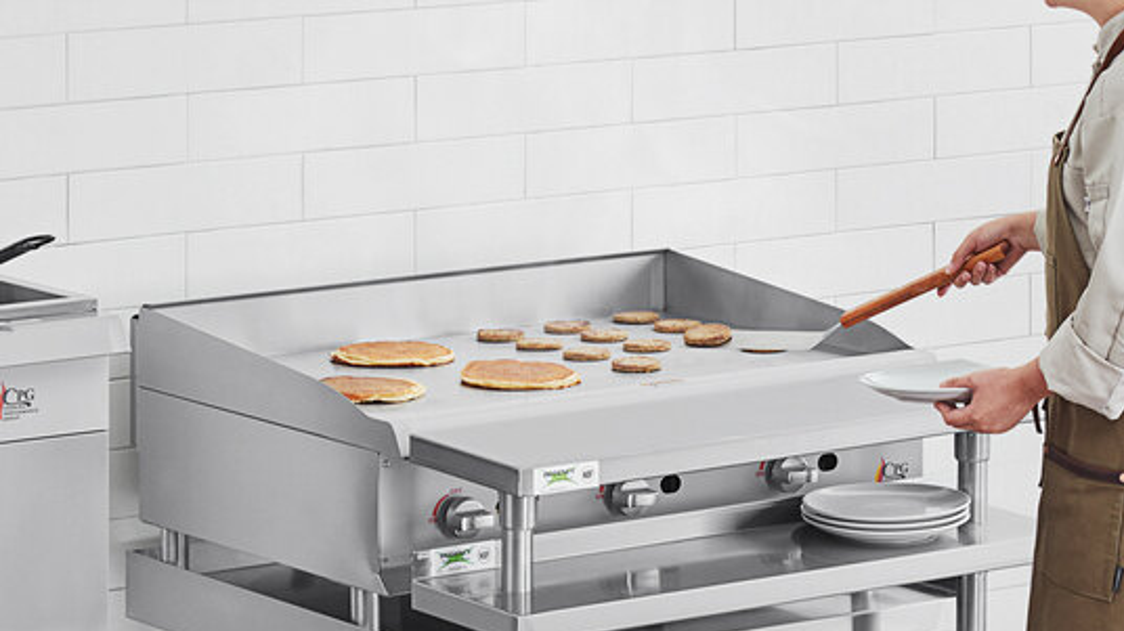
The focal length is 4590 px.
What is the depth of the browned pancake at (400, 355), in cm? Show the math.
Edges: (331, 355), (454, 355)
Actual span ≈ 22.0 cm
Apparent span = 454 - 331 = 123 px
Depth = focal length × actual span / apparent span = 4590 × 22.0 / 123 = 821.0 cm
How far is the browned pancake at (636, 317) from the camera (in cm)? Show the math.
Edges: (611, 318), (659, 318)
Actual span ≈ 9.2 cm
Apparent span = 659 - 611 = 48 px
Depth = focal length × actual span / apparent span = 4590 × 9.2 / 48 = 879.8 cm
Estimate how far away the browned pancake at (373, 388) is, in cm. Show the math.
Edges: (325, 384), (424, 389)
Actual span ≈ 16.7 cm
Apparent span = √((424 - 325)² + (389 - 384)²) = 99 px
Depth = focal length × actual span / apparent span = 4590 × 16.7 / 99 = 774.3 cm
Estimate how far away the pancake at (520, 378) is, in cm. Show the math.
Edges: (460, 376), (580, 376)
Actual span ≈ 20.7 cm
Apparent span = 580 - 460 = 120 px
Depth = focal length × actual span / apparent span = 4590 × 20.7 / 120 = 791.8 cm
